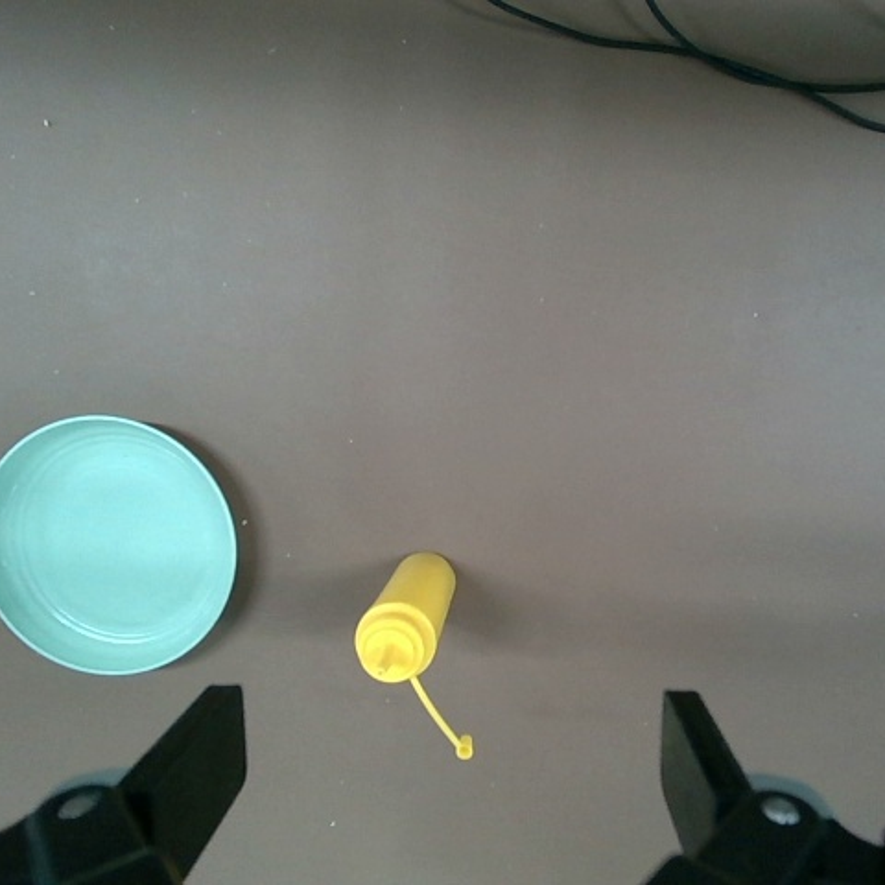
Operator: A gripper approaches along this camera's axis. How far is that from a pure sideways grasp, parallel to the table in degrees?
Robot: 82°.
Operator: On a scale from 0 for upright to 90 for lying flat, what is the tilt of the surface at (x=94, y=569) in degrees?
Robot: 89°.
